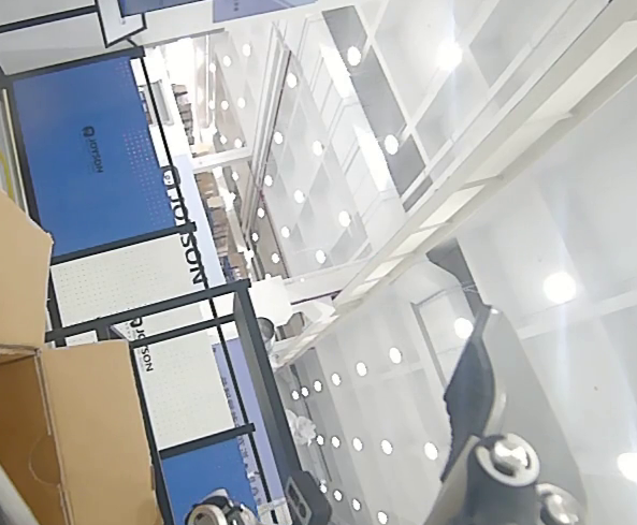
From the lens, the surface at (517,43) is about seventeen feet away.
